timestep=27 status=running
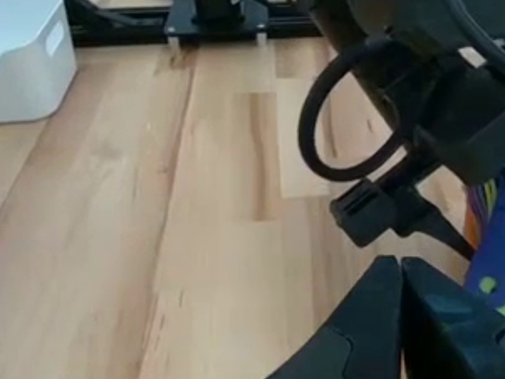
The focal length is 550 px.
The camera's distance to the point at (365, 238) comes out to 325mm.
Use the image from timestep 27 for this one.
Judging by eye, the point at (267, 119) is 557mm from the camera.
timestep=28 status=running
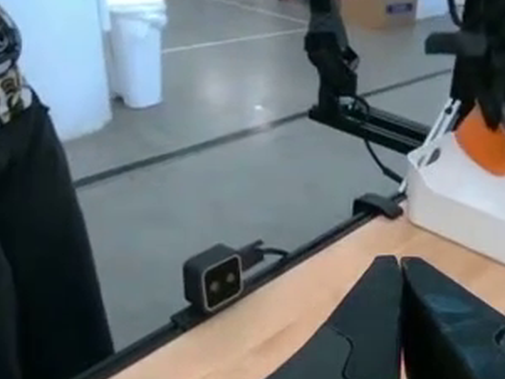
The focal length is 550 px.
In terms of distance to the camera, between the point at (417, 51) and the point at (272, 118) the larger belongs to the point at (417, 51).
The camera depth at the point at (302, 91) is 3655mm.
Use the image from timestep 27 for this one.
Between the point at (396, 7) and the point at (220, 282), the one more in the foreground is the point at (396, 7).
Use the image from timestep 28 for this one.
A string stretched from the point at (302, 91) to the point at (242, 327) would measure 3280mm.
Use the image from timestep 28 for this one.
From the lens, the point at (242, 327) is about 489mm away.
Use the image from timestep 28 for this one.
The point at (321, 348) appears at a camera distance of 68mm.
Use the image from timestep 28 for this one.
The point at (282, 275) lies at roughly 552mm from the camera.
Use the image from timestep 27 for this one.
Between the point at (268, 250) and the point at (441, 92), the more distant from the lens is the point at (268, 250).
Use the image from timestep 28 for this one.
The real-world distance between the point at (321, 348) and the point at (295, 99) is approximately 3514mm.
